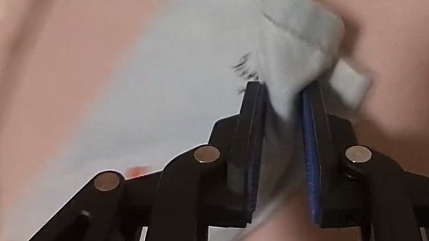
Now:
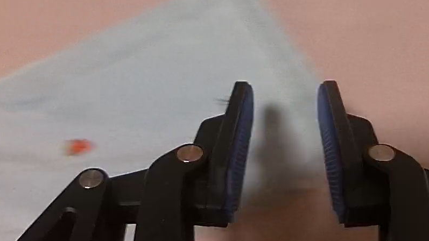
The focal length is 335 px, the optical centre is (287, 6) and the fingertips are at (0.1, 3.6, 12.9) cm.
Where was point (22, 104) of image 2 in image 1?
[81, 158]
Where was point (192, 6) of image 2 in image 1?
out of view
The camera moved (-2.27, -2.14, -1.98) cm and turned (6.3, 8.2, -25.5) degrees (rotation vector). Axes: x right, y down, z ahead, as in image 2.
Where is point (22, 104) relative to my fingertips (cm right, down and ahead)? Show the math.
Same point in image 1: (81, 158)
Lens distortion: large, but it has little effect on this depth
Corrected for the turn = (81, 158) rotated by (-6.3, -8.2, 25.5) degrees = (-67, 90)
Shift in x = -67 − 22 = -89 px
Pixels from centre = -67 − 287 = -354 px
Depth = (focal length × move right − pixels from centre × move ahead) ÷ shift = (335 × (-2.27) − (-354) × (-1.98)) ÷ (-89) = (-760.45 − 700.92) ÷ (-89) = -1461.37 ÷ (-89) = 16.4 cm
Right of the camera ≈ -17.7 cm
Down from the camera ≈ 6.5 cm
Offset = (right, down, depth) − fingertips = (-17.7, 6.5, 16.4) − (0.1, 3.6, 12.9) = (-17.8, 2.9, 3.5) cm
Would closing now pinch that exact spot? no
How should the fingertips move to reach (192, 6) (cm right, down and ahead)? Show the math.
Same point in image 1: out of view, so can't triangulate
Depth by eye ≈ 19.2 cm
Right of the camera ≈ -5.6 cm
Down from the camera ≈ 0.0 cm
Offset = (right, down, depth) − fingertips = (-5.6, 0.0, 19.2) − (0.1, 3.6, 12.9) = (-5.7, -3.6, 6.3) cm
Would closing now pinch that exact spot? no
